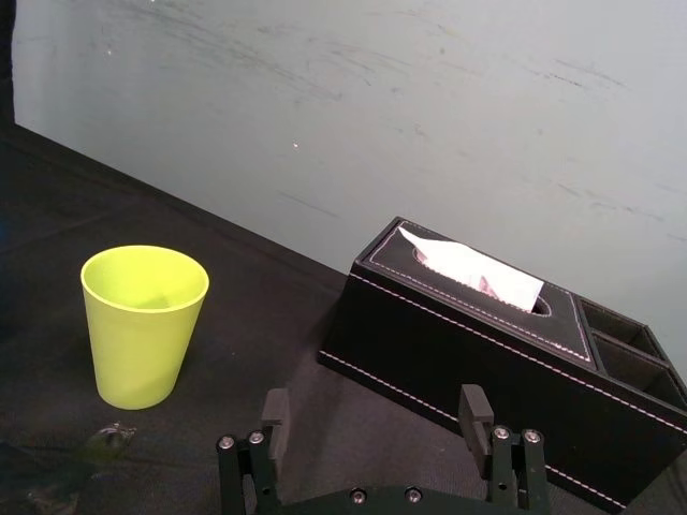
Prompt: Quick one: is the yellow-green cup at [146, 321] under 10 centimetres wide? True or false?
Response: True.

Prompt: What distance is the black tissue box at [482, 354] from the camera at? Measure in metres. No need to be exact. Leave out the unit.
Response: 0.28

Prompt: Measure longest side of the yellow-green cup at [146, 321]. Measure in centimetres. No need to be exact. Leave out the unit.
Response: 10

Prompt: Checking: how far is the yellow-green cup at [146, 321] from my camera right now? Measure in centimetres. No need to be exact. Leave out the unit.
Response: 21

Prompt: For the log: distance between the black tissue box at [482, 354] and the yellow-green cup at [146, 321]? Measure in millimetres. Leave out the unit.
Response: 208

